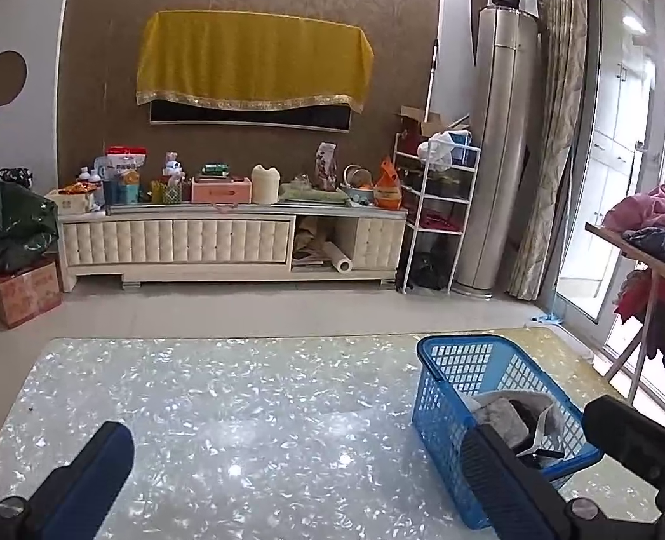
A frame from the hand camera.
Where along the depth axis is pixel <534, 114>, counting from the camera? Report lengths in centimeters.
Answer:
Pixel <534, 114> sits about 191.5 centimeters away.
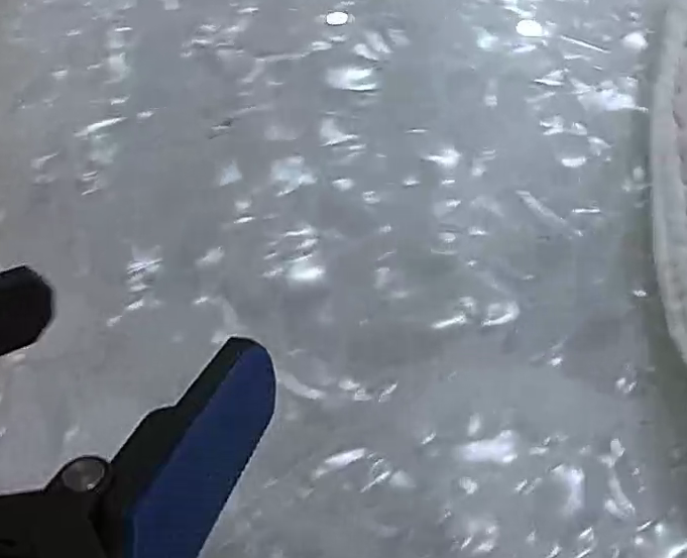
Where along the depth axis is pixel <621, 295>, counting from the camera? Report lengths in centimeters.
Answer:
Pixel <621, 295> sits about 12.3 centimeters away.
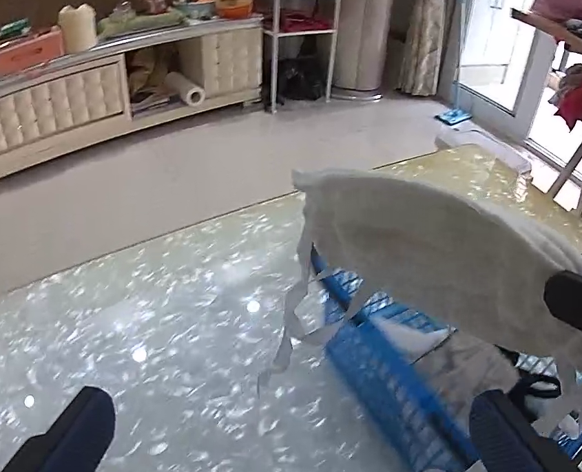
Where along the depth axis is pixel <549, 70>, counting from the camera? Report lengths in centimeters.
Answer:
Pixel <549, 70> sits about 153.7 centimeters away.
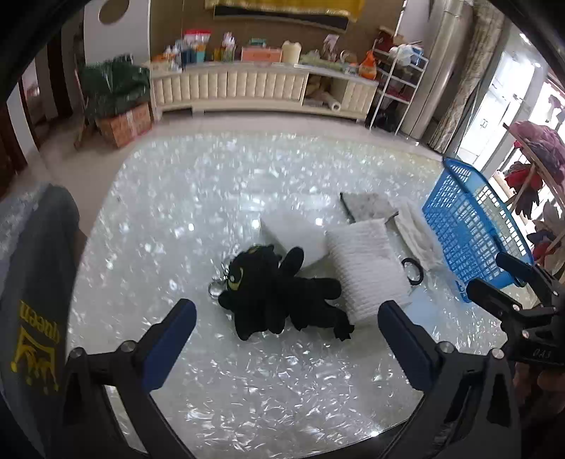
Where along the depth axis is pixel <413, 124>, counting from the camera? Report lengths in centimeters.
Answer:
Pixel <413, 124> sits about 152.0 centimeters away.
